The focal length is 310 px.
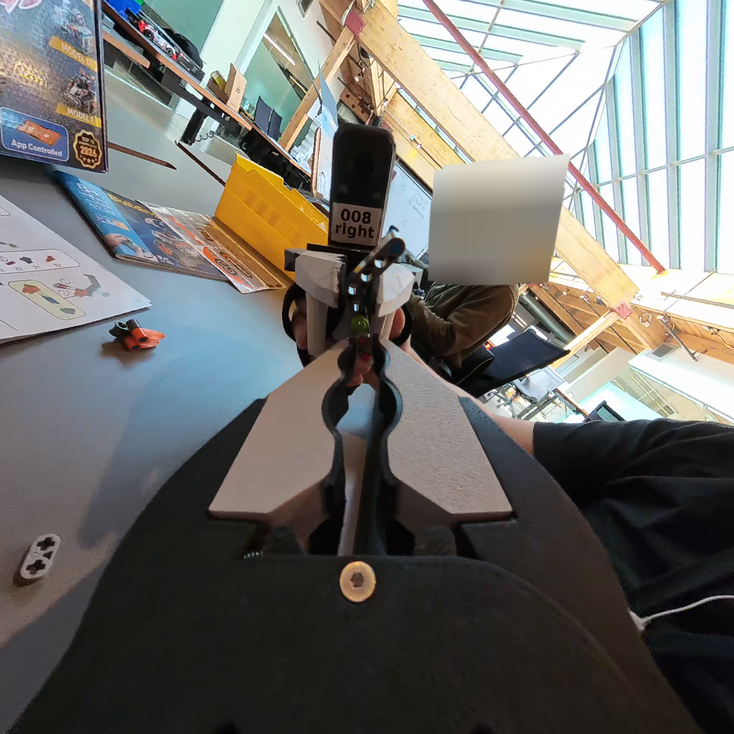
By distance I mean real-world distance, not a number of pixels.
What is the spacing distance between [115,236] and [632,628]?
0.39m

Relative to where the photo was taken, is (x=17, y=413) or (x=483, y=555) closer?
(x=483, y=555)

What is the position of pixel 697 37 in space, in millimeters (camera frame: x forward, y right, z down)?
(3934, 4217, -4207)

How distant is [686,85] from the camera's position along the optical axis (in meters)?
4.32

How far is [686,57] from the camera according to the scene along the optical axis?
415.3 cm

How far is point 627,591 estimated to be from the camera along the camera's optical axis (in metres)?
0.25

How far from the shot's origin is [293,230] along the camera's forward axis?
0.51 m

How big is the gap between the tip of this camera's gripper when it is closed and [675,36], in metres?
7.24

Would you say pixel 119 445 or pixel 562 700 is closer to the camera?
pixel 562 700

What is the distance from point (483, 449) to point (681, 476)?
0.35 metres

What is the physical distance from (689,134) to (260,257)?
7199mm

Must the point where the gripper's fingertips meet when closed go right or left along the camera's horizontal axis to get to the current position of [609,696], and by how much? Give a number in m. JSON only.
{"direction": "right", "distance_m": 0.031}

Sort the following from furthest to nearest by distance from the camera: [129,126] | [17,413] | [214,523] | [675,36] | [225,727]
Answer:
[675,36] → [129,126] → [17,413] → [214,523] → [225,727]

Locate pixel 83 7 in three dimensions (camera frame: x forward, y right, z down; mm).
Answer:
(254, -233, -296)

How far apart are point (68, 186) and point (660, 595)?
60.9 centimetres

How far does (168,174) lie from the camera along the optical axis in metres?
0.52

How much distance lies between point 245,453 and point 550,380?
5.58 metres

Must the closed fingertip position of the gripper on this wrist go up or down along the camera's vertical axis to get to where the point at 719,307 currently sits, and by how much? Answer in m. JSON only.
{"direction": "up", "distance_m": 0.849}

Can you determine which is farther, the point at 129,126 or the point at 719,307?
the point at 719,307

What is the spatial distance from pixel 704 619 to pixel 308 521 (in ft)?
1.03

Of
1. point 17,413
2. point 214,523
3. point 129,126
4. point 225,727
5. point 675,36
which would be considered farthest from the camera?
point 675,36

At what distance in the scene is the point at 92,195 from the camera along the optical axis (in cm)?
30.3

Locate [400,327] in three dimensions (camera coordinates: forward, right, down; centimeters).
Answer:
(18.9, 2.1, -2.4)

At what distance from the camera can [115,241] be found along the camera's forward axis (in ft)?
0.90

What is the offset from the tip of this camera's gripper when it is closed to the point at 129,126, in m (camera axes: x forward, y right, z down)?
(0.407, -0.430, -0.423)

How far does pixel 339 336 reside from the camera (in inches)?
7.75

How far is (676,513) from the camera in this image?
0.876 feet
